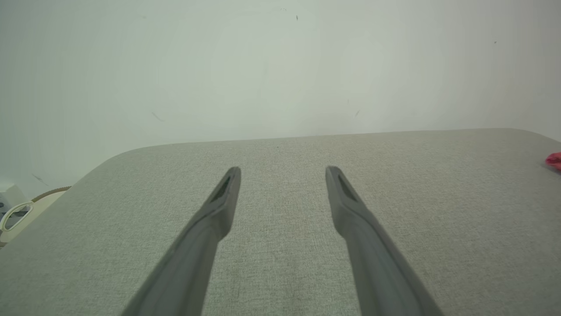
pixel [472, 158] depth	13.6in
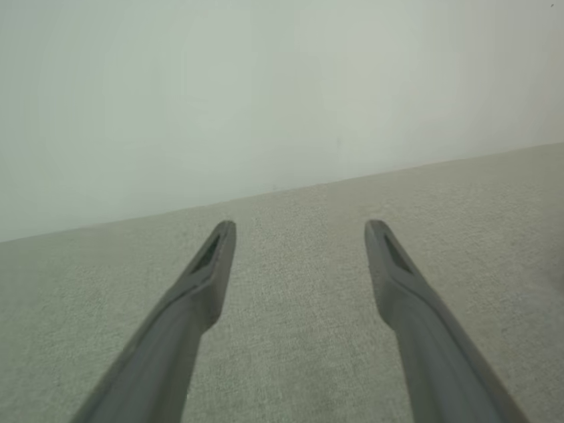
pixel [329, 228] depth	12.0in
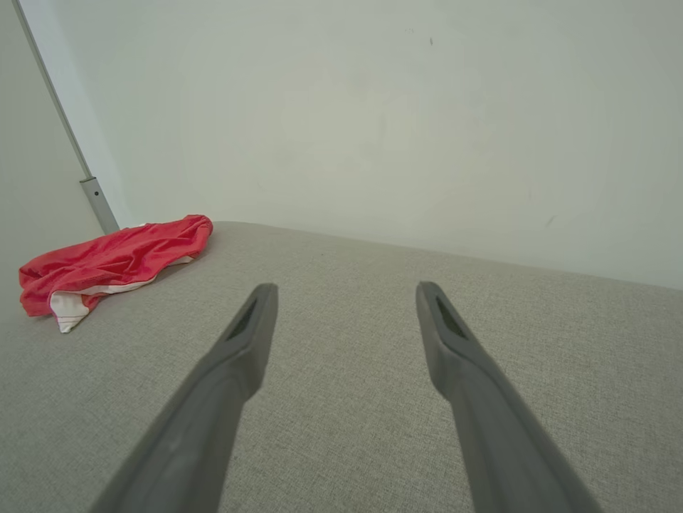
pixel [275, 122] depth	25.5in
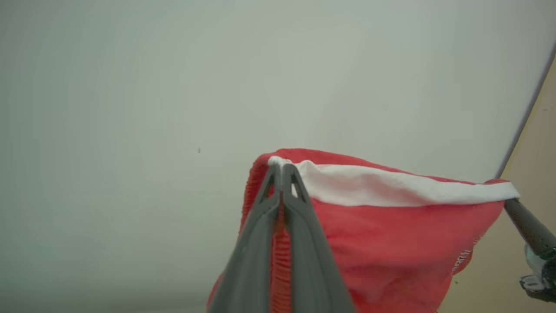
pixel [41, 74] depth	10.5in
